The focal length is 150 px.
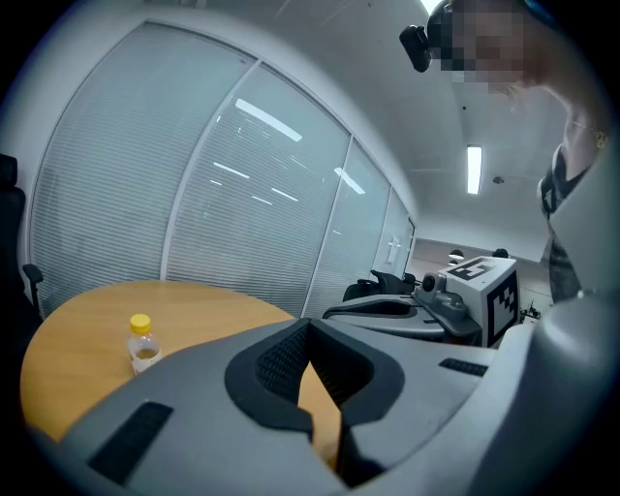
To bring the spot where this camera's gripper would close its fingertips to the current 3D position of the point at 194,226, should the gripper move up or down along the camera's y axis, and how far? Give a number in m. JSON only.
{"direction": "up", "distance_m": 0.178}

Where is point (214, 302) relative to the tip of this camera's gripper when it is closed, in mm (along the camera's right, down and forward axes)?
(-487, 224, 524)

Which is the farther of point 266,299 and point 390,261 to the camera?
point 390,261

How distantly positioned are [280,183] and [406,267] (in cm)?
370.4

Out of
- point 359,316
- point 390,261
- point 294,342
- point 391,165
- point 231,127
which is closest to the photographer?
point 294,342

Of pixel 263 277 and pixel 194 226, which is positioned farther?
pixel 263 277

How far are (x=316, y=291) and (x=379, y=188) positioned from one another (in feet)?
5.234

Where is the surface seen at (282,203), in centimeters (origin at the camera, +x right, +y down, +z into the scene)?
(-20.3, -32.2, 103.8)

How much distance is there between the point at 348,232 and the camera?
5.102 ft

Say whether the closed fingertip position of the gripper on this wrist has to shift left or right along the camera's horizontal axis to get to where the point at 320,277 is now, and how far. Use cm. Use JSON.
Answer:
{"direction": "right", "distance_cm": 9.1}

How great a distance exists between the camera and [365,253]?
1.866 meters

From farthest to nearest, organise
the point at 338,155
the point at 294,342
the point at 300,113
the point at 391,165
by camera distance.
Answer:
the point at 391,165
the point at 338,155
the point at 300,113
the point at 294,342

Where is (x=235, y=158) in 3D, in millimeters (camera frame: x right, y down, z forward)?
(-464, -561, 777)

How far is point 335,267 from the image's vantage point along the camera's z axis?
1531 mm

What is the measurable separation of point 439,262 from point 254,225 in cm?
473.9

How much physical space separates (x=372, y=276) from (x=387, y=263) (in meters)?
0.528

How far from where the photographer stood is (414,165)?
2.586m

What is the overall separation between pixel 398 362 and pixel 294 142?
4.227 feet

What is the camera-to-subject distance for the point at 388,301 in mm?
153

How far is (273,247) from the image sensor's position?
1.060m

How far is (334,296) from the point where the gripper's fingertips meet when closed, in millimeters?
1628

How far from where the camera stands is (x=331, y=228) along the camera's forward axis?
1387 mm

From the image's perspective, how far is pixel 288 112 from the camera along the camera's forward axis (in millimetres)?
894

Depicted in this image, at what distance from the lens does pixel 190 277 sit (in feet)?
2.425

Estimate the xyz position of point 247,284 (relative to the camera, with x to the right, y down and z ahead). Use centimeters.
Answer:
(-44.6, 26.2, 98.2)

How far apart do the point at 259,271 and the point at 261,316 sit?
1.348 ft
